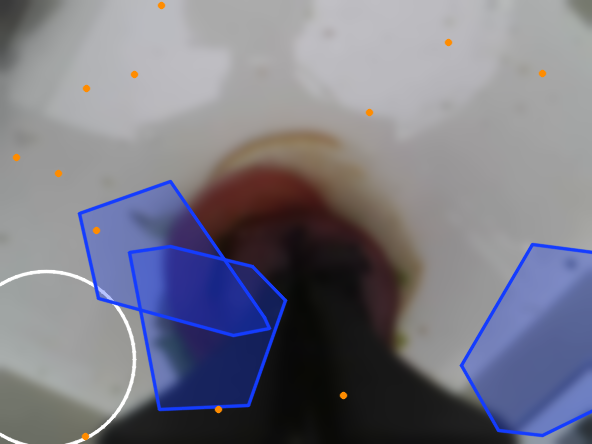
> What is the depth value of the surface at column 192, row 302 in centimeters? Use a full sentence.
The depth at the surface at column 192, row 302 is 14.0 centimeters.
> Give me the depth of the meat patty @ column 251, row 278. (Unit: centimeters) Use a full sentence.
The depth of the meat patty @ column 251, row 278 is 13.1 centimeters.
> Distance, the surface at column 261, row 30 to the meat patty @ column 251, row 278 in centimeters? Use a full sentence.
The actual distance between the surface at column 261, row 30 and the meat patty @ column 251, row 278 is close to 7.7 centimeters.
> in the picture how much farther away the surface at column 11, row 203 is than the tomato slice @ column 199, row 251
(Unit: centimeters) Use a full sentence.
The camera's distance to the surface at column 11, row 203 is greater than its distance to the tomato slice @ column 199, row 251 by 2.3 centimeters.
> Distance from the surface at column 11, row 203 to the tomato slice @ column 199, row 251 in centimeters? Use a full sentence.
From the tomato slice @ column 199, row 251 to the surface at column 11, row 203 it is 7.5 centimeters.
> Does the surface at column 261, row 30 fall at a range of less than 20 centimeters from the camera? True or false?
true
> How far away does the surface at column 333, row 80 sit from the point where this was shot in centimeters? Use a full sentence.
Seen from the camera, the surface at column 333, row 80 lies at a depth of 15.1 centimeters.
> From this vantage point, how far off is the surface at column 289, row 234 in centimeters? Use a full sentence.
The picture puts the surface at column 289, row 234 at a depth of 13.2 centimeters.
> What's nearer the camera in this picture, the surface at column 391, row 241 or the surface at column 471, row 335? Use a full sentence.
When the surface at column 391, row 241 and the surface at column 471, row 335 are compared by distance to the camera, the closer is the surface at column 391, row 241.
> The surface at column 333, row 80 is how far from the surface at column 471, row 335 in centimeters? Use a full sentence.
The 3D distance between the surface at column 471, row 335 and the surface at column 333, row 80 comes to 12.4 centimeters.
